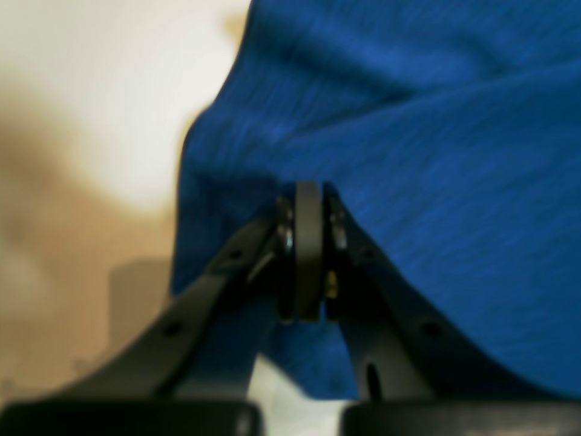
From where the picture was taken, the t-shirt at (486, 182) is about 5.3 inches away.
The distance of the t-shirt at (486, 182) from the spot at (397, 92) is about 2.1 inches.
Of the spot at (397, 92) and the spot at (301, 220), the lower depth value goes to the spot at (301, 220).
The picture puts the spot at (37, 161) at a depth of 5.5 inches.
